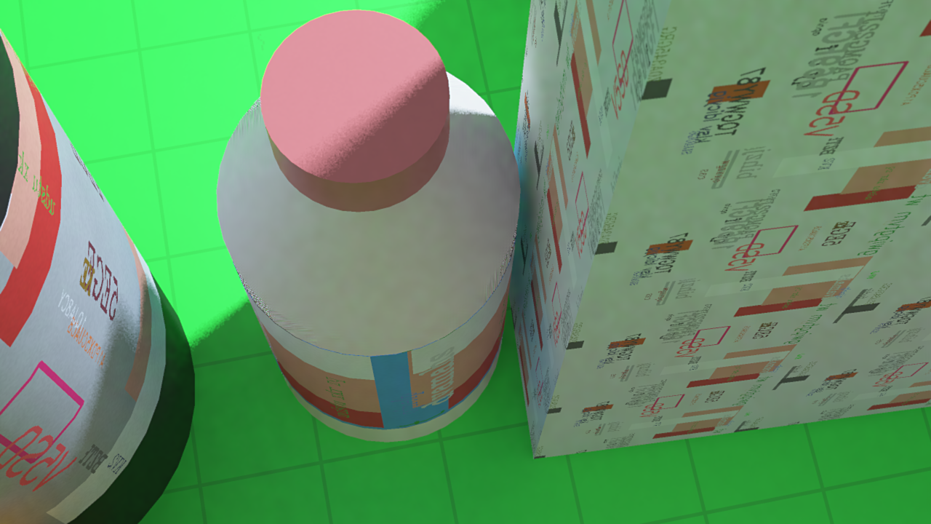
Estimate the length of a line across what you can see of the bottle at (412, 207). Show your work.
Physical size: about 5.5 cm
Endpoints: (242, 283), (516, 162)
Size in the image = sqrt((516 - 242)^2 + (283 - 162)^2) = 300 px
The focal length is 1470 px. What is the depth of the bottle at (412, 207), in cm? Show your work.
Depth = focal length * physical size / size in the image = 1470 * 5.5 / 300 = 26.9 cm
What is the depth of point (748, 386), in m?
0.306
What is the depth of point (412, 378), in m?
0.298
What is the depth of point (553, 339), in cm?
27.5
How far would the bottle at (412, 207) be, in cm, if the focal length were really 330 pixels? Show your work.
Depth = focal length * physical size / size in the image = 330 * 5.5 / 300 = 6.0 cm
